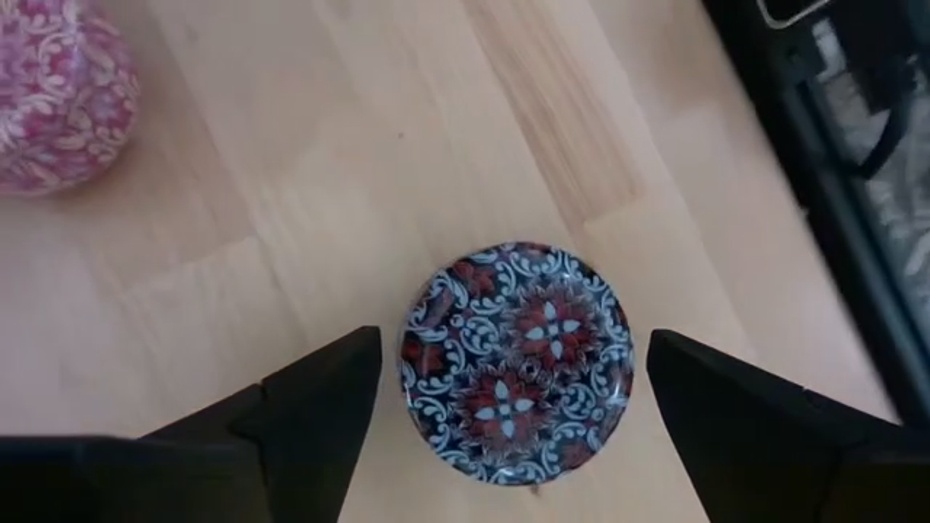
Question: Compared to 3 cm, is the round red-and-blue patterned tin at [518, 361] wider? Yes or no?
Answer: Yes

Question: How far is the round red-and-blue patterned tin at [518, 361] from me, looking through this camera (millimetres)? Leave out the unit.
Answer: 116

